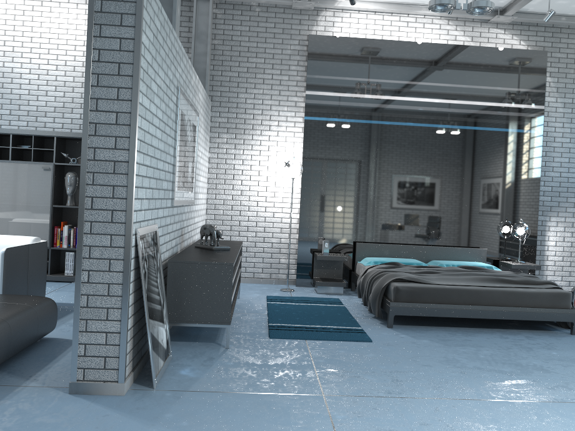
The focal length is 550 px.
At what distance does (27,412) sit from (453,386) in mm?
2615

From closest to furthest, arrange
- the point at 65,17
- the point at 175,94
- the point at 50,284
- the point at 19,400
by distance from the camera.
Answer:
the point at 19,400, the point at 175,94, the point at 50,284, the point at 65,17

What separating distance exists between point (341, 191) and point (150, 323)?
4.61 meters

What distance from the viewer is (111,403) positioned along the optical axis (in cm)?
316

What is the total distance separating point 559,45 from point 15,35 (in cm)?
765

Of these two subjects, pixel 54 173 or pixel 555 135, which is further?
pixel 555 135

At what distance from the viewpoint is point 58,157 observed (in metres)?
7.18

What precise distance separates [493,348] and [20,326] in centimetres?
376

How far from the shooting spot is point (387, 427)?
9.85ft

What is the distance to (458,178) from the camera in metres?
7.77

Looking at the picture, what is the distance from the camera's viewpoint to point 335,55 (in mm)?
7632

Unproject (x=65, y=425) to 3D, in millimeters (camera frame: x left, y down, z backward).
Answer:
(1121, 1063, -2835)

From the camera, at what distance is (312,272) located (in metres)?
7.71

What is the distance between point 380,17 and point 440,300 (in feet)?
14.2

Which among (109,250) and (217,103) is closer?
(109,250)

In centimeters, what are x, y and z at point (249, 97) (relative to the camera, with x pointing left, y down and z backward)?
(54, -165, -774)

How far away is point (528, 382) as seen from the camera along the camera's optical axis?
12.8 feet

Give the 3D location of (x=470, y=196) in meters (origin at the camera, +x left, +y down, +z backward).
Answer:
(-2.58, -0.27, -7.78)

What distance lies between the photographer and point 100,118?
10.6 ft

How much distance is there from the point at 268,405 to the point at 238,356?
0.98 meters

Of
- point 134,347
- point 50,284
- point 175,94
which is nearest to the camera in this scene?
point 134,347

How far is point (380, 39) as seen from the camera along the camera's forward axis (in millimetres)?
7655

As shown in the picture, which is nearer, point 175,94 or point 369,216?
point 175,94
